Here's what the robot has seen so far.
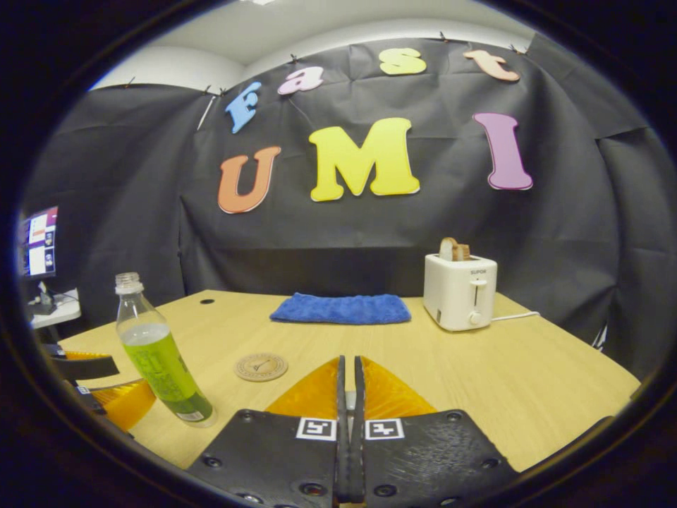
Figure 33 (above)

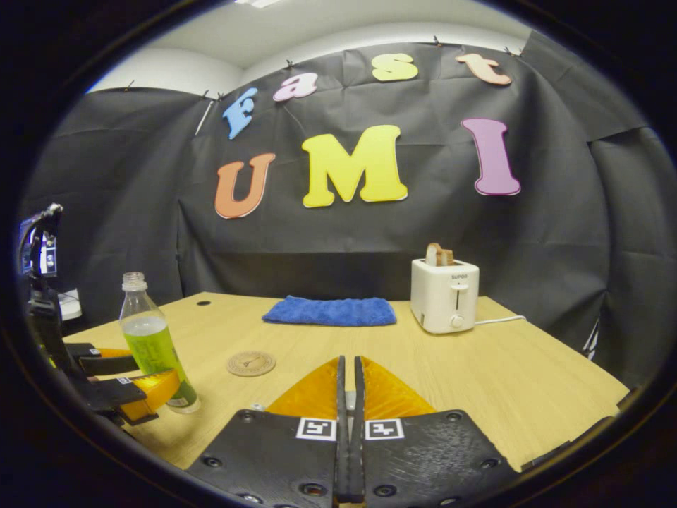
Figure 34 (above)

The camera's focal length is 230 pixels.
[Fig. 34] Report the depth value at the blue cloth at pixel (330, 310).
It's about 590 mm away.
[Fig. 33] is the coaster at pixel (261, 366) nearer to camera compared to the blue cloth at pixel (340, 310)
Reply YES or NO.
YES.
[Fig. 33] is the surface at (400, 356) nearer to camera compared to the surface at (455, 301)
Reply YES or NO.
YES.
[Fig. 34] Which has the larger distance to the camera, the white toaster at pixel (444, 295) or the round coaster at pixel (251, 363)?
The white toaster is further away.
